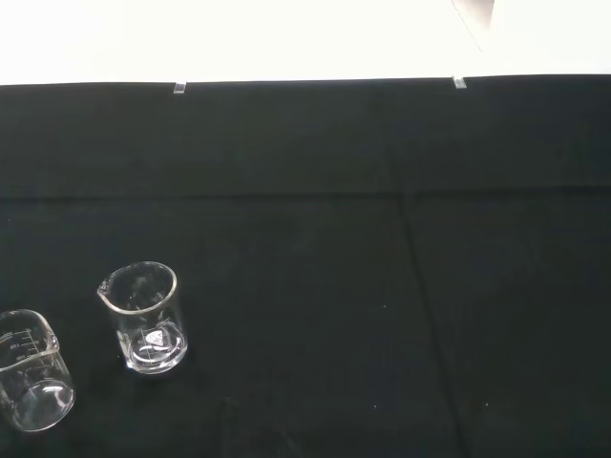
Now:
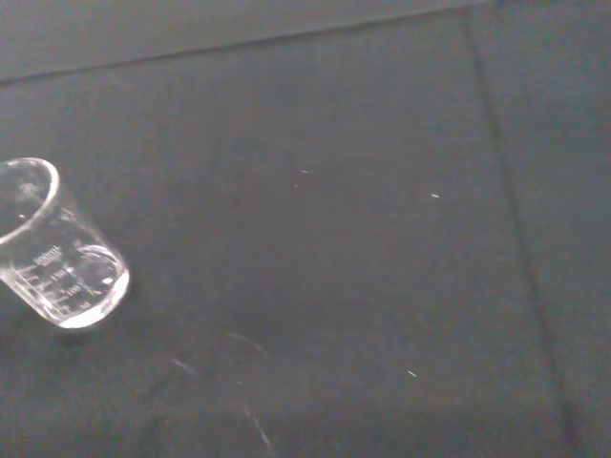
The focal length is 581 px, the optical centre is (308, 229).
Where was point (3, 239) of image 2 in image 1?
[143, 309]
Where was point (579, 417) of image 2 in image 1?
[466, 436]
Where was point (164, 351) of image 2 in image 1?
[217, 392]
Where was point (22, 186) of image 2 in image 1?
[138, 278]
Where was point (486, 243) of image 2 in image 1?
[415, 339]
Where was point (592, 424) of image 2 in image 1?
[473, 440]
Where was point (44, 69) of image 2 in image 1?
[99, 190]
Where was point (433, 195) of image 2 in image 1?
[383, 307]
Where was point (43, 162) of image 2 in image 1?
[160, 264]
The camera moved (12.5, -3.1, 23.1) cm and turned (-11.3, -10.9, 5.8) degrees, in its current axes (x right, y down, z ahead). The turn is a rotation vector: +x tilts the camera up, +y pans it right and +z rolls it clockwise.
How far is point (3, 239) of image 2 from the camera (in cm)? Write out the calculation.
In image 1: (143, 309)
Lens distortion: small
Corrected for the turn = (143, 309) rotated by (11.3, 10.9, -5.8) degrees = (262, 203)
Shift in x = 262 - 3 = 259 px
Pixels from centre = 262 - 308 = -46 px
Depth = (focal length · move right - pixels from centre · move ahead) / shift = (581 · 12.5 - (-46) · 23.1) / 259 = (7262.5 - (-1062.6)) / 259 = 8325.1 / 259 = 32.1 cm
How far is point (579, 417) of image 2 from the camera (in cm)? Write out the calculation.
In image 1: (466, 436)
Lens distortion: small
Corrected for the turn = (466, 436) rotated by (11.3, 10.9, -5.8) degrees = (597, 301)
Shift in y = 301 - 417 = -116 px
Pixels from centre = 301 - 229 = 72 px
Depth = (focal length · move down - pixels from centre · move ahead) / shift = (581 · (-3.1) - 72 · 23.1) / (-116) = (-1801.1 - 1663.2) / (-116) = -3464.3 / (-116) = 29.9 cm
